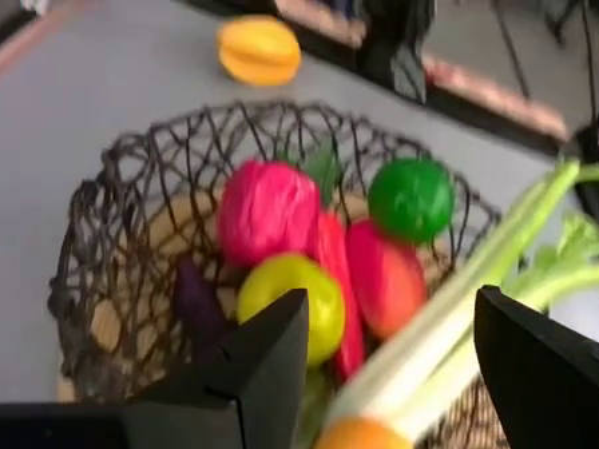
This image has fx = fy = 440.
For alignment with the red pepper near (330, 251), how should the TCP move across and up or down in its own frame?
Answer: Left by 3.3 centimetres, down by 7.6 centimetres
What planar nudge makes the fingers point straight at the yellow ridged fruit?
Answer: Left by 12.1 centimetres, up by 7.6 centimetres
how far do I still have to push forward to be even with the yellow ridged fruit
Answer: 42.2 centimetres
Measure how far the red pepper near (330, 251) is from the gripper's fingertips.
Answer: 23.6 centimetres
